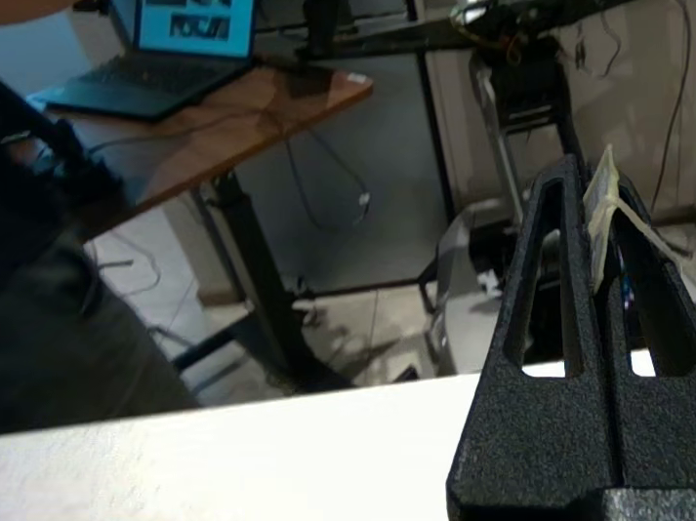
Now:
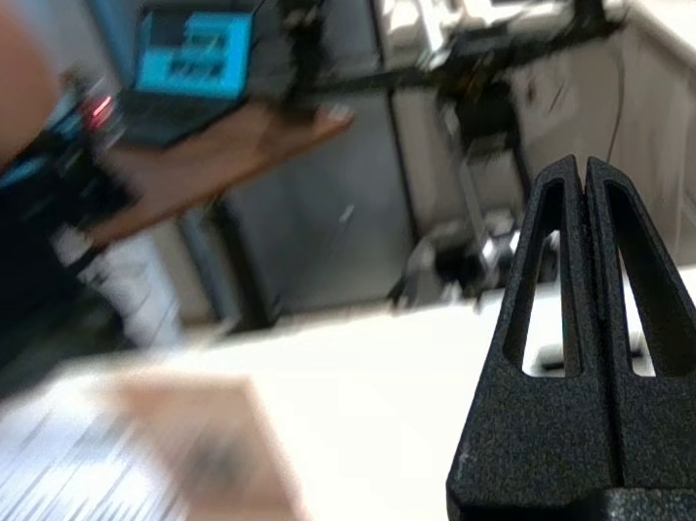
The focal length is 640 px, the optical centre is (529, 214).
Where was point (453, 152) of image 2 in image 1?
[491, 120]
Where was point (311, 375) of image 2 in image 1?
[279, 465]
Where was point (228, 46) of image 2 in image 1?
[233, 0]
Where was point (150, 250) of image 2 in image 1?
[164, 222]
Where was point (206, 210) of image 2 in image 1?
[212, 188]
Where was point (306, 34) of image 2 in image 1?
out of view
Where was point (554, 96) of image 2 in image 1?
[610, 56]
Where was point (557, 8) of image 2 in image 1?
out of view
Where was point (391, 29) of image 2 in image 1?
out of view
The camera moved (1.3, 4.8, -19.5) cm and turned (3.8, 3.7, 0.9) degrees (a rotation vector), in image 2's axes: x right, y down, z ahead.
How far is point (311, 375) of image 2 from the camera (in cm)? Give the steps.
Same point in image 1: (279, 465)
Lens distortion: small
Corrected for the turn = (279, 465) rotated by (-3.8, -3.7, -0.9) degrees = (226, 528)
Parallax in y = 528 − 375 = 153 px
Pixels from centre = 528 − 214 = 314 px
Depth = (focal length × move down − pixels from centre × move ahead) / parallax = (640 × 4.8 − 314 × (-19.5)) / 153 = (3072 − (-6123)) / 153 = 9195 / 153 = 60.1 cm
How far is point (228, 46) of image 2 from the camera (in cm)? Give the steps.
Same point in image 1: (233, 0)
Lens distortion: small
Corrected for the turn = (233, 0) rotated by (-3.8, -3.7, -0.9) degrees = (185, 45)
Parallax in x = 185 − 228 = -43 px
Pixels from centre = 185 − 529 = -344 px
Depth = (focal length × move right − pixels from centre × move ahead) / parallax = (640 × 1.3 − (-344) × (-19.5)) / (-43) = (832 − 6708) / (-43) = -5876 / (-43) = 136.7 cm
